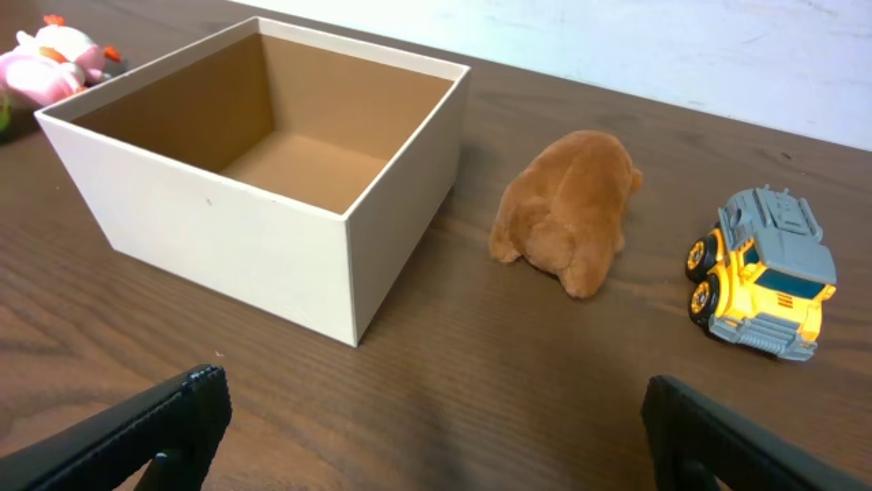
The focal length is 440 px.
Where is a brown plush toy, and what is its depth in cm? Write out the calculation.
Pixel: (567, 195)
Opposite edges: (540, 268), (606, 133)
Span in the image = √((606 - 540)² + (268 - 133)²) = 150 px
Actual span ≈ 9.9 cm
Distance from the camera = focal length · actual span / span in the image = 440 · 9.9 / 150 = 29.0 cm
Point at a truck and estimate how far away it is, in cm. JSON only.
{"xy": [760, 266], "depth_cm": 25.5}
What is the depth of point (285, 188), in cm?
36.2
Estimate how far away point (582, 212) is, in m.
0.271
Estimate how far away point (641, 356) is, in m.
0.276
